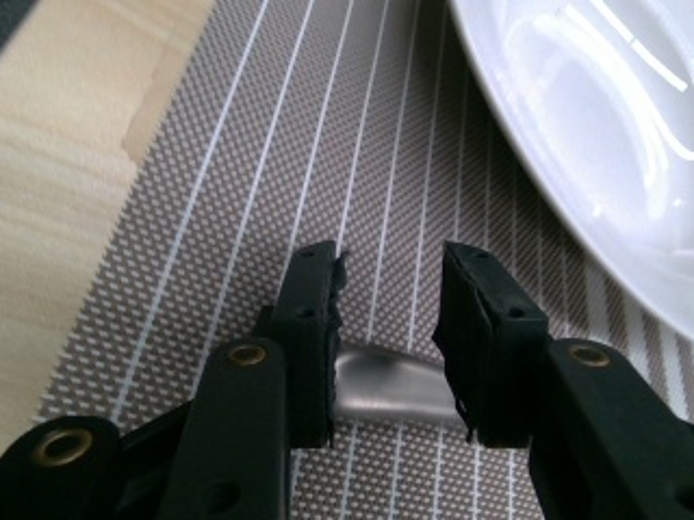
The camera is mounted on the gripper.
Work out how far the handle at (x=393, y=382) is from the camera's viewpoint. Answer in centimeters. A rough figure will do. 9
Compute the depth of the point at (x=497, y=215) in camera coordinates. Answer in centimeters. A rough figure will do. 16
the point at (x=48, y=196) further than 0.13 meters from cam no
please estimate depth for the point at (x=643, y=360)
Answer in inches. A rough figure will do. 7
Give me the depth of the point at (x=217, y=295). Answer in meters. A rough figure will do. 0.10
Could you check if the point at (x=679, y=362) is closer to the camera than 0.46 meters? yes
